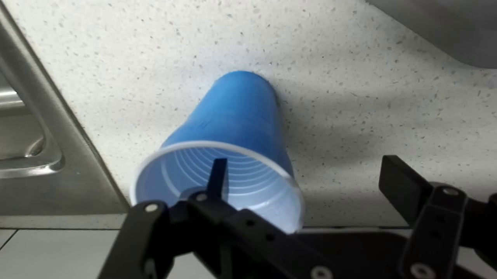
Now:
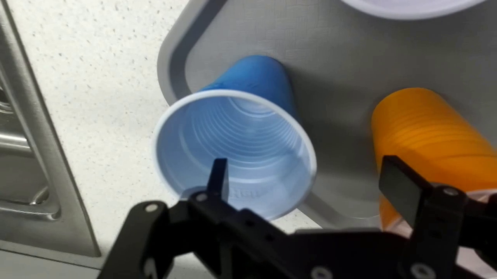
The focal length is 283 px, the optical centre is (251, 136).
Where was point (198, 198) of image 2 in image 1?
on the gripper
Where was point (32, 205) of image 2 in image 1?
[29, 158]
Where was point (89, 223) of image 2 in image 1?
[102, 163]
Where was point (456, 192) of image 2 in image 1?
on the gripper
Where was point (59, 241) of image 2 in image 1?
[77, 200]
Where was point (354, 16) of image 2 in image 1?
out of view
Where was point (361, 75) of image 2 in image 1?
out of view
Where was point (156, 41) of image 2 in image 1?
out of view
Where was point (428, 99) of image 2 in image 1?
out of view
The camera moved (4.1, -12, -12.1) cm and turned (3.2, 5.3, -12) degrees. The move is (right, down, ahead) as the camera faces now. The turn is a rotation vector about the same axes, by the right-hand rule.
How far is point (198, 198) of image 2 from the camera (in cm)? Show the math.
Match in image 1: it moves with the camera, so can't triangulate
Depth by eye ≈ 11.2 cm
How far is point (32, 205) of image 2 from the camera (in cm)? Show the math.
Match in image 1: (29, 158)
Lens distortion: small
Corrected for the turn = (29, 158) rotated by (-3.2, -5.3, 12) degrees = (-18, 123)
Parallax in y = 123 − 205 = -82 px
Pixels from centre = 123 − 136 = -13 px
Depth = (focal length × move down − pixels from centre × move ahead) ÷ parallax = (283 × (-12) − (-13) × (-12.1)) ÷ (-82) = (-3396 − 157.3) ÷ (-82) = -3553.3 ÷ (-82) = 43.3 cm
